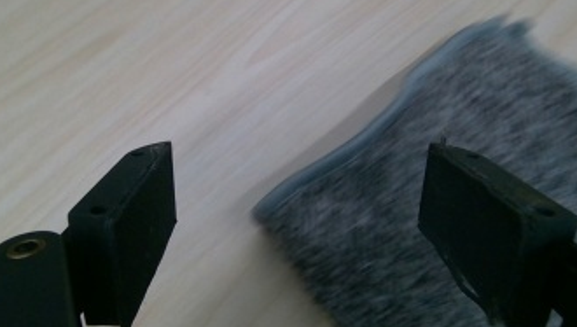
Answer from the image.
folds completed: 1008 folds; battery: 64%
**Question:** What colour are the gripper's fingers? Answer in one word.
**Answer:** Black

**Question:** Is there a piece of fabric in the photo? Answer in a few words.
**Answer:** Yes, there is.

**Question:** Next: depth of the surface at (228, 236) minus depth of the surface at (479, 166). In mm, please. No need to be exact. Number only.
**Answer:** 60

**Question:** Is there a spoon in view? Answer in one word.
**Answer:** No

**Question:** Is the towel at (380, 210) nearer to the camera than the surface at (504, 284), or the other way round?
**Answer:** surface at (504, 284)

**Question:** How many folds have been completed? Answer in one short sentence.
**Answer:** 1008 folds have been completed.

**Question:** Give the depth of the surface at (361, 233) relative to the camera. In mm, please. No need to be exact. Number only.
**Answer:** 142

**Question:** Is it the surface at (425, 219) or the surface at (261, 196) that's closer to the camera?
**Answer:** surface at (425, 219)

